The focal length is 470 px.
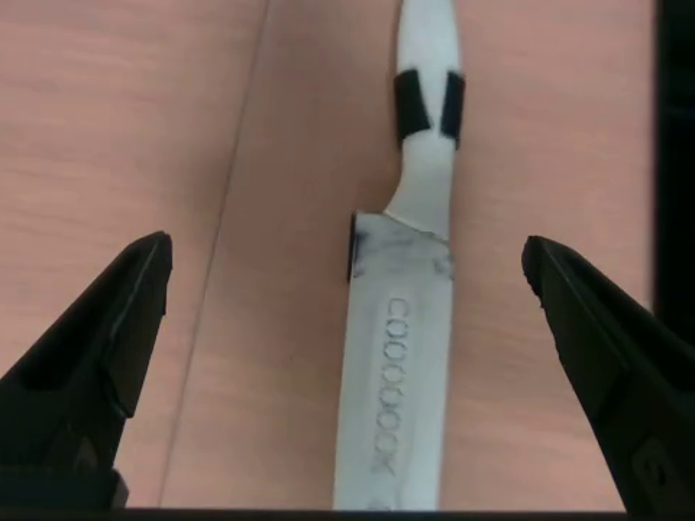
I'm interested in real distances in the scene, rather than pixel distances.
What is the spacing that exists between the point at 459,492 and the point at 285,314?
105 millimetres

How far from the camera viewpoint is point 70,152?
219 mm

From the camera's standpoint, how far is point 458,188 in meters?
0.23

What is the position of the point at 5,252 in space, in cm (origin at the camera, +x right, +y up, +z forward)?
(-15.9, 0.4, 20.7)

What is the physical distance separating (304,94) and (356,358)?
13.1 cm

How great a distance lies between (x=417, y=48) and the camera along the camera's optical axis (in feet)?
0.74

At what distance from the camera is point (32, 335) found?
0.20 metres

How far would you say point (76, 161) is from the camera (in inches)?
8.60

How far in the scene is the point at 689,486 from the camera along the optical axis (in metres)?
0.07

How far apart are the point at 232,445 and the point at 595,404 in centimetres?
14.9

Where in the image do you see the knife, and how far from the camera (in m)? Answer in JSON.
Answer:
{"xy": [398, 361], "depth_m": 0.194}

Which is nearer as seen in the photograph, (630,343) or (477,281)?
(630,343)

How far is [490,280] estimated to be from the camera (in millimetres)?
219

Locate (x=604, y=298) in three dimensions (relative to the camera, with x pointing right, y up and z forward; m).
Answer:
(0.054, -0.008, 0.102)

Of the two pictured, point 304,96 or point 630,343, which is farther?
point 304,96

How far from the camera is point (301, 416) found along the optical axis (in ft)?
0.66

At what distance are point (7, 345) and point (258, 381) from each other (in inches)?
4.44
